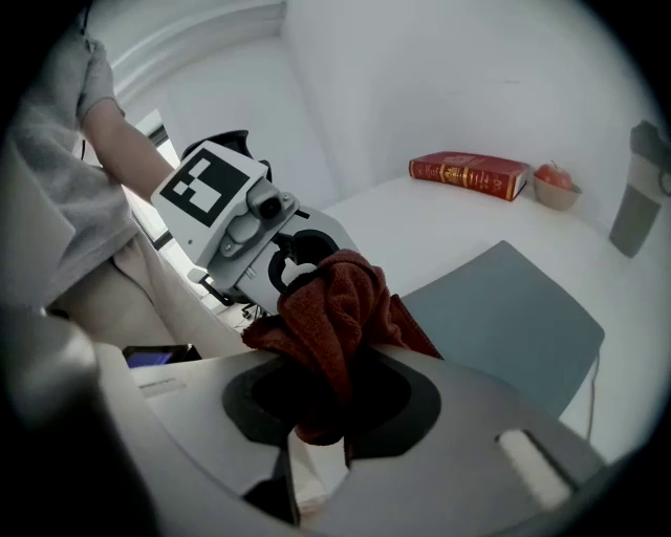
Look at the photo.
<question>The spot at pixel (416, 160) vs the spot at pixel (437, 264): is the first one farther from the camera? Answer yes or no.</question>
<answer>yes</answer>
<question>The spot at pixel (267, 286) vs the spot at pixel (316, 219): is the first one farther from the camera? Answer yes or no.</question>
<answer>no</answer>
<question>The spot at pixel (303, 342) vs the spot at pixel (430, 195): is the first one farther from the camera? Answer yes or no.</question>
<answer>no</answer>
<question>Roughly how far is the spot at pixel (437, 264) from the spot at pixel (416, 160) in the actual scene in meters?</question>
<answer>That's roughly 0.362 m.</answer>
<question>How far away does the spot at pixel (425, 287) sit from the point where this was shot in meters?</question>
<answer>Maybe 0.141 m.</answer>
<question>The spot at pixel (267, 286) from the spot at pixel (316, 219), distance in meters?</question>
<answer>Estimated: 0.078 m.</answer>
